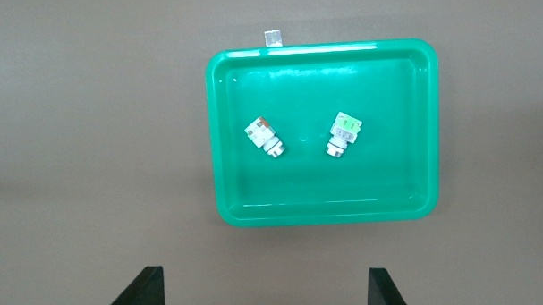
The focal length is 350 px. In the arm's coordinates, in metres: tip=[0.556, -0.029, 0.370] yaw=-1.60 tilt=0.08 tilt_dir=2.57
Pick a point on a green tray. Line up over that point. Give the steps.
Green tray: at (378, 81)
Where the gripper would land: (292, 146)
Offset right in the image ≈ 0.131 m
Offset up in the image ≈ 0.096 m
Image right, in the arm's axes = (cos(yaw), sin(yaw)) = (cos(-1.60), sin(-1.60)) = (-0.029, -1.000)
Image up, in the arm's axes = (-sin(yaw), cos(yaw)) = (1.000, -0.029)
Move = offset right · image right + offset up · image up = 0.131 · (-0.029, -1.000) + 0.096 · (1.000, -0.029) = (0.092, -0.134) m
New position = tip + move = (0.556, -0.029) + (0.092, -0.134) = (0.648, -0.163) m
Distance to move = √(0.092² + (-0.134)²) = 0.163 m
Lined up before the move (within 0.02 m)? 0.163 ≥ 0.02, so no
